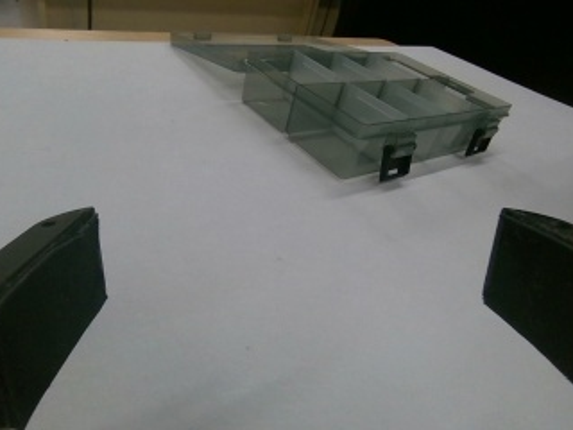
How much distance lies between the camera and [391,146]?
256 mm

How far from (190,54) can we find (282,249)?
11.23 inches

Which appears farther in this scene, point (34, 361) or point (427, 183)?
point (427, 183)

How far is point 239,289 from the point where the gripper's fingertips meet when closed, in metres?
0.069

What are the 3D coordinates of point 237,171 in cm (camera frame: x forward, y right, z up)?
(24.5, -3.2, 2.8)

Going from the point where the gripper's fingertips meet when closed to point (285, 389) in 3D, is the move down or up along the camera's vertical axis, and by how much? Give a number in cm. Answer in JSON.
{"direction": "down", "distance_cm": 6.1}

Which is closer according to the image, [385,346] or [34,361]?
[34,361]

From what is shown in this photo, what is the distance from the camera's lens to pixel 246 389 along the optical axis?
136 millimetres

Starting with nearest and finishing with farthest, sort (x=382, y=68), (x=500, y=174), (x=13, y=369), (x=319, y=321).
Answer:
(x=13, y=369), (x=319, y=321), (x=500, y=174), (x=382, y=68)

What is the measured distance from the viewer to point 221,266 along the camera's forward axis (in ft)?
0.585

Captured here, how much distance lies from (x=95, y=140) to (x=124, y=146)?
18 mm

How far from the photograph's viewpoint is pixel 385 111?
0.277 m

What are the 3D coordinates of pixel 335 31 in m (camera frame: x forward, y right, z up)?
(1.642, 0.202, 0.767)

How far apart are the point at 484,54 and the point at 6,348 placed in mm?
1385

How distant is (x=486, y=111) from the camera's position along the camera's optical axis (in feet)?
1.043

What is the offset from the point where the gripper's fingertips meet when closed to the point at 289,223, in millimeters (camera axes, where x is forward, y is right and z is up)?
(105, 1, -2)

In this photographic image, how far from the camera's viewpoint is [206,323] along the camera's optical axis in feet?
0.501

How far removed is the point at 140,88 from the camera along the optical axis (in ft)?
1.003

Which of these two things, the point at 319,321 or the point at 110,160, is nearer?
the point at 319,321

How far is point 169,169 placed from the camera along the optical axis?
0.228 metres

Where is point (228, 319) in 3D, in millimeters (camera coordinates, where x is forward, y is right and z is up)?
(157, -24, -43)

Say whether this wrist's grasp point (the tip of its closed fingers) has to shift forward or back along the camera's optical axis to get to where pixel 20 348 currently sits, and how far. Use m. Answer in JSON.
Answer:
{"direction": "back", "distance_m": 0.053}

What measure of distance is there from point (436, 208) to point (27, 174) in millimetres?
247

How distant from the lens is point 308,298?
17.8cm

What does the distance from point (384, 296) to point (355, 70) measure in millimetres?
230

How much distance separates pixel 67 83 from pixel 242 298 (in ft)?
0.761

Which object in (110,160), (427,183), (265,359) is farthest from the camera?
(427,183)
